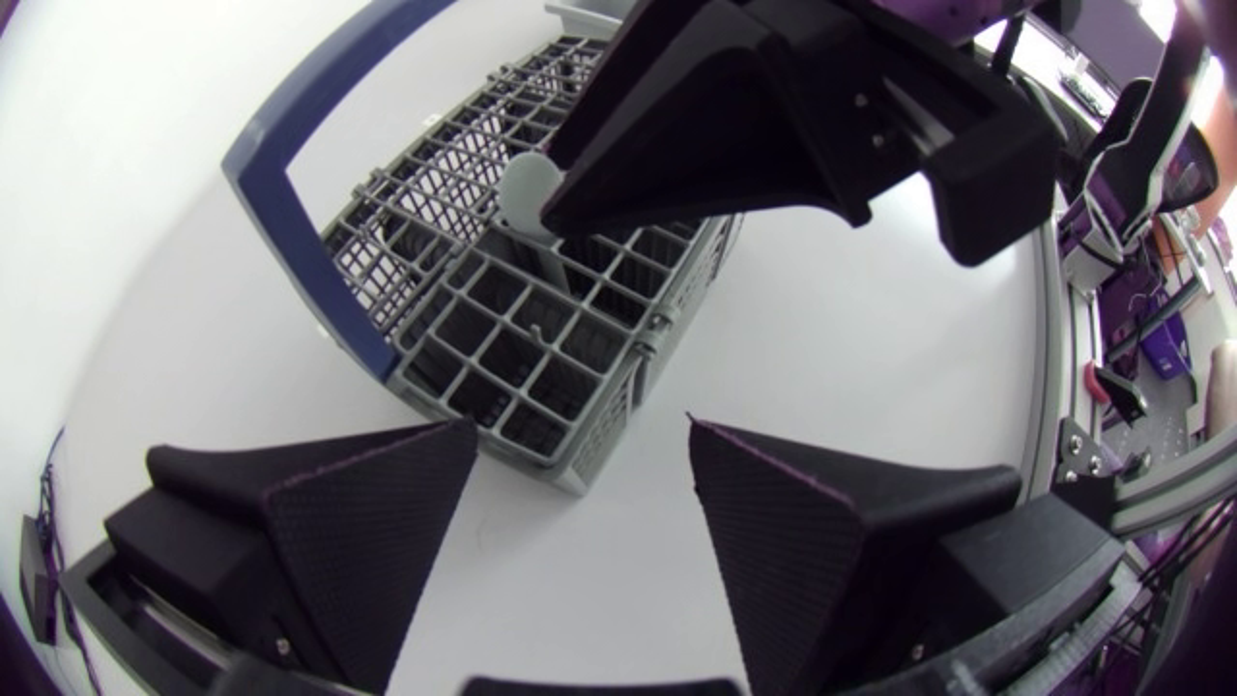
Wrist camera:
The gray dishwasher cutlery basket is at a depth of 13.3 centimetres.
